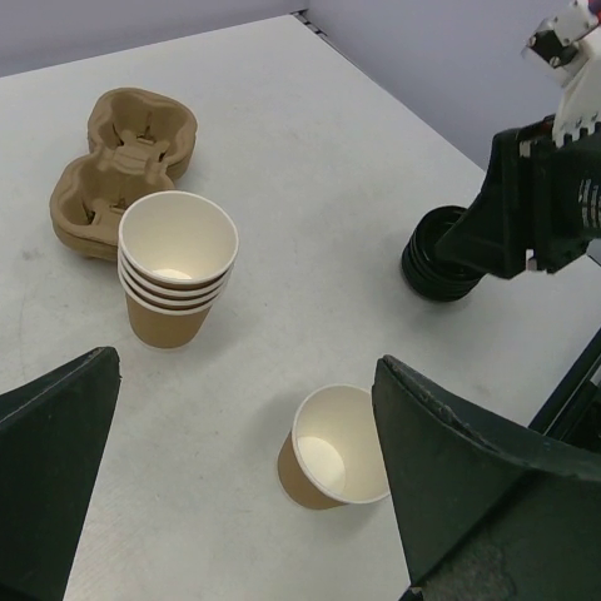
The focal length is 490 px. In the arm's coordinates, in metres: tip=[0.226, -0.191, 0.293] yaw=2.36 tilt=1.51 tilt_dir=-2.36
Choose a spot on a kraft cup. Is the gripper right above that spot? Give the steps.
Kraft cup: at (331, 466)
Where the gripper would land: (162, 536)
Offset right in the picture ~ 0.139 m
Offset up in the picture ~ 0.066 m
Picture right, in the arm's axes = (cos(yaw), sin(yaw)) = (cos(2.36), sin(2.36)) = (-0.710, 0.704)
Picture up, in the arm's axes = (-sin(yaw), cos(yaw)) = (-0.704, -0.710)
Move = offset right * picture right + offset up * picture up = 0.139 * (-0.710, 0.704) + 0.066 * (-0.704, -0.710) = (-0.145, 0.051) m
New position = tip + move = (0.226, -0.191) + (-0.145, 0.051) = (0.081, -0.140) m
Length of the move = sqrt((-0.145)**2 + 0.051**2) = 0.154 m
Lined up (within 0.02 m)? 0.154 >= 0.02, so no
